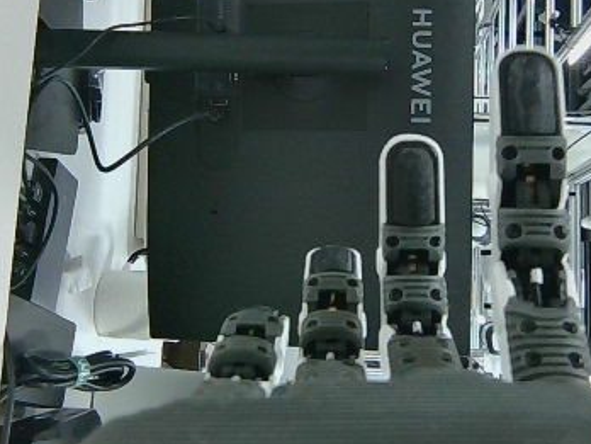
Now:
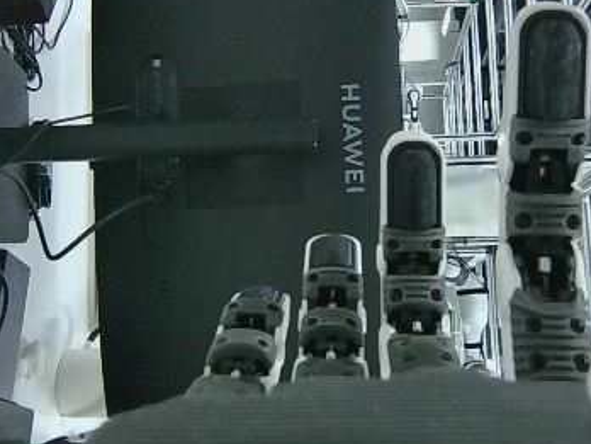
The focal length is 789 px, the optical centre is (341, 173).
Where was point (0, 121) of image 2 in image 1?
[60, 23]
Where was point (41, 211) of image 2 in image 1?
[91, 124]
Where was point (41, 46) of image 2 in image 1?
out of view
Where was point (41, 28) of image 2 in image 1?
out of view
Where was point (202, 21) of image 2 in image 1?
out of view
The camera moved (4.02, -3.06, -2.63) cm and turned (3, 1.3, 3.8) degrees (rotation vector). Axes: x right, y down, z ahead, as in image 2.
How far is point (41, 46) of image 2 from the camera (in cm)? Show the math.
Match in image 1: out of view, so can't triangulate
Depth ≈ 91.0 cm
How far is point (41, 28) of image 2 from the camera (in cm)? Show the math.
Match in image 1: out of view, so can't triangulate
Depth ≈ 91.5 cm
